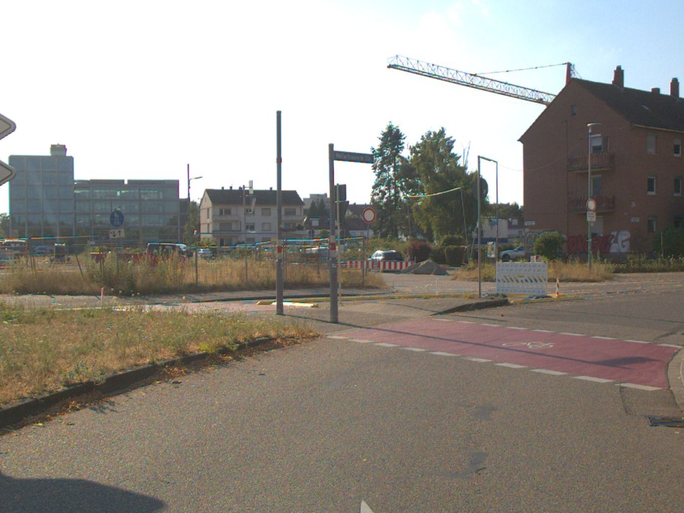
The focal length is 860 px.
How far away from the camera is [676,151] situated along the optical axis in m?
63.1

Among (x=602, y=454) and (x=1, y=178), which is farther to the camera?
(x=1, y=178)

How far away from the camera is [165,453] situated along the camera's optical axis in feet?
21.9

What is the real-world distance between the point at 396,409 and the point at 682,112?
214 feet

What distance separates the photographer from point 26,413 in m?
7.72

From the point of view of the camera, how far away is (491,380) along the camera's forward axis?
9.97 metres

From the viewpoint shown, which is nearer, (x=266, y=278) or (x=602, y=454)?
(x=602, y=454)

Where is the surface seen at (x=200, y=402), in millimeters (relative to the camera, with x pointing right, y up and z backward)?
(-1408, -1387, -8581)

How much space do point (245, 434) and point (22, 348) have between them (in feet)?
18.4

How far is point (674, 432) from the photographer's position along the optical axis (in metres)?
7.20

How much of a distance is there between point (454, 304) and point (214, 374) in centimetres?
1144

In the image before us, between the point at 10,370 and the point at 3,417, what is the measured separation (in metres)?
1.99

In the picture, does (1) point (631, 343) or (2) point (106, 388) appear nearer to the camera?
(2) point (106, 388)

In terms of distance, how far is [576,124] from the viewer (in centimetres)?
6260

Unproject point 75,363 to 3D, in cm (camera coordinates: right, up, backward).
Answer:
(-311, -118, -1004)

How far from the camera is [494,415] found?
25.9ft

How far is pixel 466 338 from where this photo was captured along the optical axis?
568 inches

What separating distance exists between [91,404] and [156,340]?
3.78 meters

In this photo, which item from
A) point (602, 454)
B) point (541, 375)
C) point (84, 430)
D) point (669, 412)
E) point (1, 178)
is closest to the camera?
point (602, 454)

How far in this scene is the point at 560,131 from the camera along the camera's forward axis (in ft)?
209

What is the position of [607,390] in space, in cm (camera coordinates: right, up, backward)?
(284, -137, -921)

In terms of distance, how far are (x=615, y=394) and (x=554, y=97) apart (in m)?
57.9

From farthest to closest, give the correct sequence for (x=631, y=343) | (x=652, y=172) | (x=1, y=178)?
(x=652, y=172) > (x=631, y=343) > (x=1, y=178)
